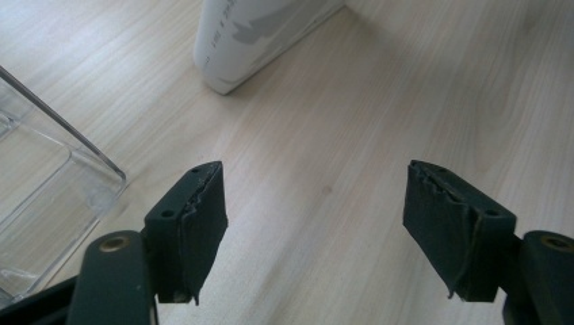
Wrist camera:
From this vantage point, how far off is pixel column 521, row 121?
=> approximately 20.5 cm
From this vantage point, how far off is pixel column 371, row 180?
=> approximately 18.6 cm
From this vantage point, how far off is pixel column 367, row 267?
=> approximately 16.2 cm
